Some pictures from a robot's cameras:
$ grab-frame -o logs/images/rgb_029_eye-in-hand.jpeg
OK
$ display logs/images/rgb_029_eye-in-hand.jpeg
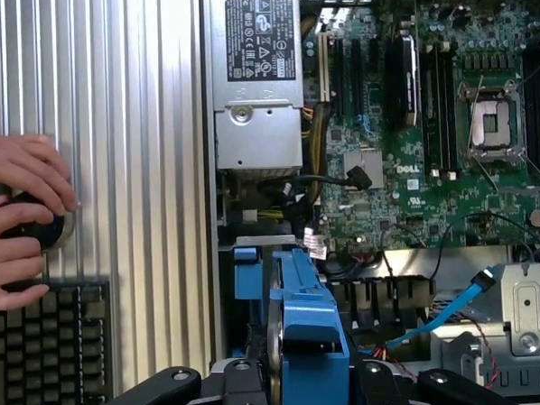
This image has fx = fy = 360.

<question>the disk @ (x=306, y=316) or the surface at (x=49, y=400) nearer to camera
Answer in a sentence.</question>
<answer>In the comparison between the disk @ (x=306, y=316) and the surface at (x=49, y=400), the closer to the camera is the disk @ (x=306, y=316).</answer>
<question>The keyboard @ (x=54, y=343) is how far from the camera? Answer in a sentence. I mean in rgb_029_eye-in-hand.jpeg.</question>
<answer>From where the picture was taken, the keyboard @ (x=54, y=343) is about 382 millimeters away.</answer>
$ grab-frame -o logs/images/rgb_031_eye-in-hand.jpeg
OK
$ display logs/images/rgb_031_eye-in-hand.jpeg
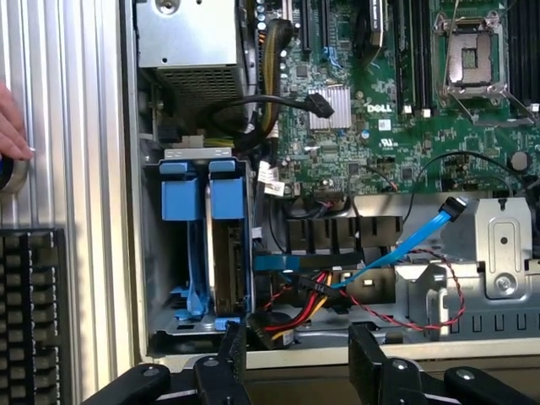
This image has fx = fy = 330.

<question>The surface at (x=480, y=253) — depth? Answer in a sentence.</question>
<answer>The distance from the camera to the surface at (x=480, y=253) is 279 millimeters.</answer>
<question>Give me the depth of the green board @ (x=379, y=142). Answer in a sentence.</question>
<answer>In this image, the depth of the green board @ (x=379, y=142) is roughly 360 millimeters.</answer>
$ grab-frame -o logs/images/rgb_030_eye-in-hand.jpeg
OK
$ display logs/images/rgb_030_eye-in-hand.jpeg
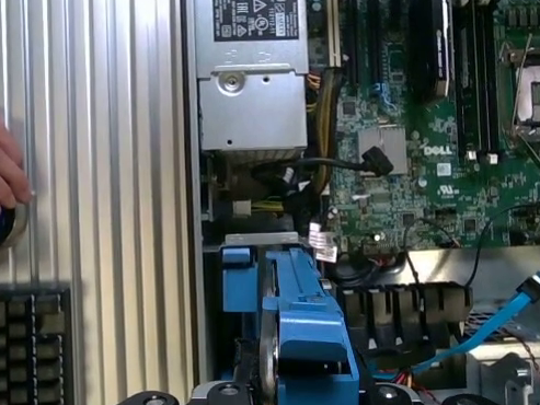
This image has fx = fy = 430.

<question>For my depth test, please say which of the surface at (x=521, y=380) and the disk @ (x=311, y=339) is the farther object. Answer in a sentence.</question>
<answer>Comparing the disk @ (x=311, y=339) and the surface at (x=521, y=380), the more distant object is the surface at (x=521, y=380).</answer>
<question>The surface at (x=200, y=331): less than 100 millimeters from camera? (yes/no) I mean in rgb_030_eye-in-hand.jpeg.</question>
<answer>no</answer>
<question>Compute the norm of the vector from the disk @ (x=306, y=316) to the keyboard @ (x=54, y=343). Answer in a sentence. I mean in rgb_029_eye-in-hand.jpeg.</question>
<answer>The distance from the disk @ (x=306, y=316) to the keyboard @ (x=54, y=343) is 391 millimeters.</answer>
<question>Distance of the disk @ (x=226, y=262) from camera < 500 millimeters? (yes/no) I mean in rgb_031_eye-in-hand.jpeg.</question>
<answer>yes</answer>
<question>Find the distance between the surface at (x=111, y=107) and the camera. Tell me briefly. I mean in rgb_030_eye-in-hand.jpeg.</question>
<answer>The surface at (x=111, y=107) is at a depth of 418 millimeters.</answer>
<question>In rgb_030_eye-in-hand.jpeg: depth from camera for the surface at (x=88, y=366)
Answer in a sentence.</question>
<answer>The surface at (x=88, y=366) has a depth from the camera of 418 millimeters.</answer>
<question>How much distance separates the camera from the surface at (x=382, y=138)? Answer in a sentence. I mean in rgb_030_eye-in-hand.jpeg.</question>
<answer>In camera coordinates, the surface at (x=382, y=138) has a depth of 398 millimeters.</answer>
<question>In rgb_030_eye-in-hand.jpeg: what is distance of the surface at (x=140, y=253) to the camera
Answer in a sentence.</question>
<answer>The estimated depth of the surface at (x=140, y=253) from the camera is 420 millimeters.</answer>
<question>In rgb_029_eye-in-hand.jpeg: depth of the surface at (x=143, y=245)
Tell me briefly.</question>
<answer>The depth at the surface at (x=143, y=245) is 425 millimeters.</answer>
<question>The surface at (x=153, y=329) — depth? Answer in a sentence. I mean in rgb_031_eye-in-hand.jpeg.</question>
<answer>The camera is separated from the surface at (x=153, y=329) by 219 millimeters.</answer>
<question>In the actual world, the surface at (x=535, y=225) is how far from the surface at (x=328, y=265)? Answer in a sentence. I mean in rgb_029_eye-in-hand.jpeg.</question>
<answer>In the real scene, the surface at (x=535, y=225) and the surface at (x=328, y=265) are separated by 247 millimeters, point to point.</answer>
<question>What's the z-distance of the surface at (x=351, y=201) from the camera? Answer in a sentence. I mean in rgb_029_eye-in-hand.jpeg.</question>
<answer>The camera sees the surface at (x=351, y=201) at a depth of 411 millimeters.</answer>
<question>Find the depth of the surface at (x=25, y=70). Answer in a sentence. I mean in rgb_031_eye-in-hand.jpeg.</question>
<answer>Looking through the camera, the surface at (x=25, y=70) is about 375 millimeters away.</answer>
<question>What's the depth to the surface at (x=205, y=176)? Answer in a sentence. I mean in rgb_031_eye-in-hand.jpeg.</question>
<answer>The range from the camera to the surface at (x=205, y=176) is 233 millimeters.</answer>
